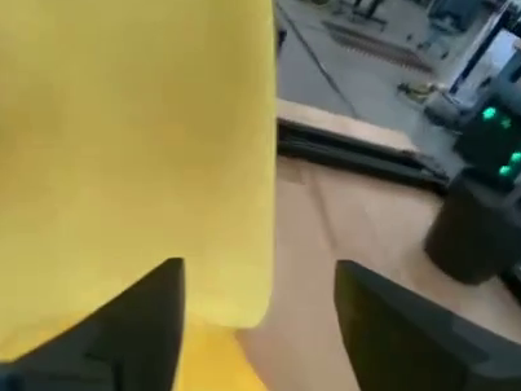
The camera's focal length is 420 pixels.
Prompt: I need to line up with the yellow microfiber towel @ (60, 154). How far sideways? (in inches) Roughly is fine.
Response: Left: 3in.

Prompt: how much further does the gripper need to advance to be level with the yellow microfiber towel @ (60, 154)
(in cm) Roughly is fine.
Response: 8cm.

